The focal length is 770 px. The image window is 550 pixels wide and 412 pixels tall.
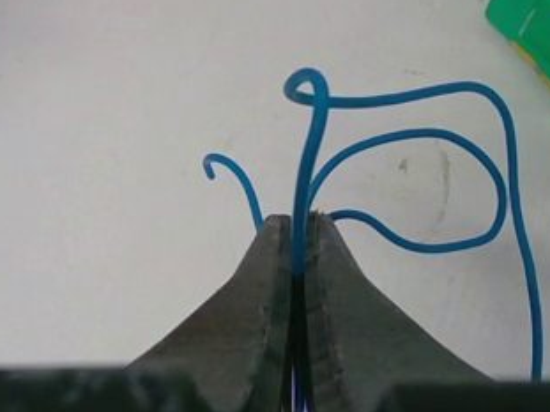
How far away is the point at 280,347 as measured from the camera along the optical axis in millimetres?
87

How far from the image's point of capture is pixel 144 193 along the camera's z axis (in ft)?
1.12

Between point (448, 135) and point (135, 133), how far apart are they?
0.470 ft

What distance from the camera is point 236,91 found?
326 millimetres

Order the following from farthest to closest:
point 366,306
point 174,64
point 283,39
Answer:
point 174,64, point 283,39, point 366,306

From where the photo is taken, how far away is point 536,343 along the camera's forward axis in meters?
0.26

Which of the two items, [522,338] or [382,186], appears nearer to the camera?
[522,338]

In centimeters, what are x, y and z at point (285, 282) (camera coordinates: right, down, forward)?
(0.2, 1.0, 10.6)

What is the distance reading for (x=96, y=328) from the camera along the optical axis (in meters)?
0.34

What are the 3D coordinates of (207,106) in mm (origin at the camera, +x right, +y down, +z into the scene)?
(-29, -43, 331)

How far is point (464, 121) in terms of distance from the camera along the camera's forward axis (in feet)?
0.92

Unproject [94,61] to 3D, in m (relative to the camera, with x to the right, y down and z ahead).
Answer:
(-0.086, -0.069, 0.363)

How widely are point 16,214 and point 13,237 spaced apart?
1.1cm

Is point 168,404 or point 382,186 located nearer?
point 168,404

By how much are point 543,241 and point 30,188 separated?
23.6 cm

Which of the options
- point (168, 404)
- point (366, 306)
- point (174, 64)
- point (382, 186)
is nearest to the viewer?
point (168, 404)

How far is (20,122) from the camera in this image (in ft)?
1.24

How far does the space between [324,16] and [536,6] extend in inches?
4.02

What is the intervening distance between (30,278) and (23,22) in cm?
13.0

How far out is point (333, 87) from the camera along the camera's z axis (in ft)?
1.01

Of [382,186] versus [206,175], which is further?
[206,175]

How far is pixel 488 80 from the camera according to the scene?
0.913 ft

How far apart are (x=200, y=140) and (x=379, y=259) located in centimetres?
9.5
